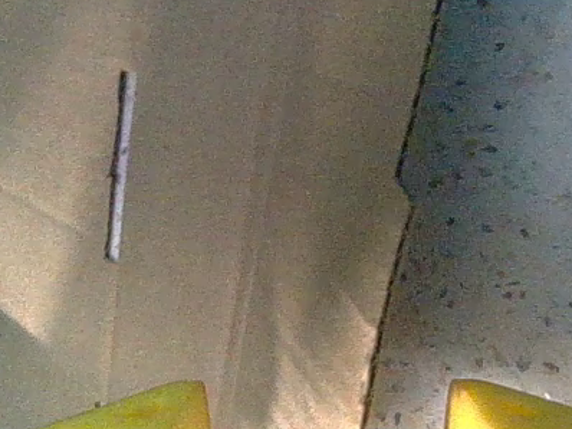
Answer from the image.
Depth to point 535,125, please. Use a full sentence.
Looking through the camera, point 535,125 is about 95 millimeters away.
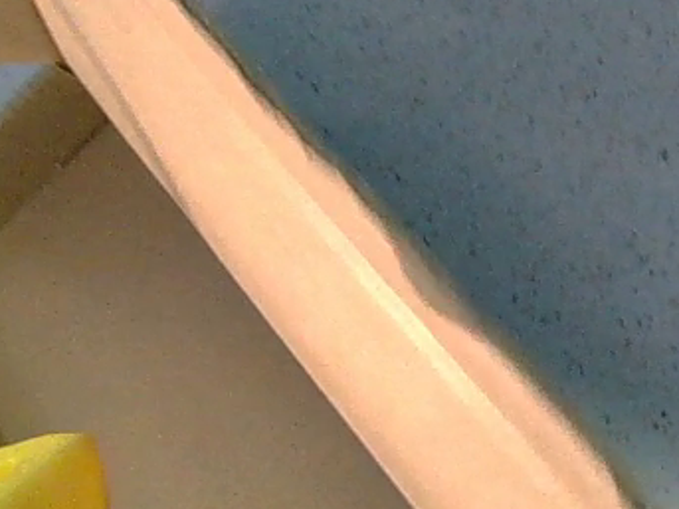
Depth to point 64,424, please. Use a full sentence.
Looking through the camera, point 64,424 is about 399 millimeters away.
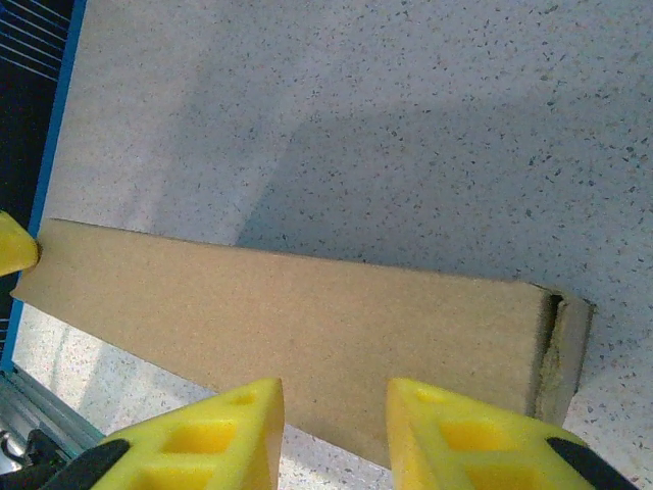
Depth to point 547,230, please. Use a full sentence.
Looking through the camera, point 547,230 is about 230 millimeters away.
